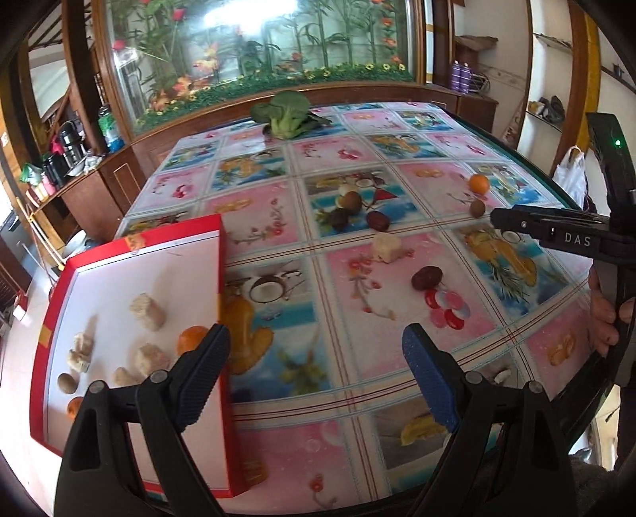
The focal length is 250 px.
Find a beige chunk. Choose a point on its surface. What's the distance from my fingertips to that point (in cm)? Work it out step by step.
Where the fingertips would meet: pixel (315, 326), depth ≈ 13.1 cm
Beige chunk: pixel (386, 247), depth ≈ 21.3 cm
Forward = object depth - fingertip depth = 21.3 - 13.1 = 8.2 cm
Right of the fingertips ≈ 6.4 cm
Down from the fingertips ≈ -4.8 cm
Total distance = √(forward² + right² + down²) = √(8.2² + 6.4² + (-4.8)²) = 11.5 cm
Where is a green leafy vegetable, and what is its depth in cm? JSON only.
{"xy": [284, 115], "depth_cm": 41.7}
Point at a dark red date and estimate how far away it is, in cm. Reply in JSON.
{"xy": [426, 277], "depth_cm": 19.0}
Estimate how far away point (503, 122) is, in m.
1.080
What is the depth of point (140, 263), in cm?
23.9
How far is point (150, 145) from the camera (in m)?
1.035
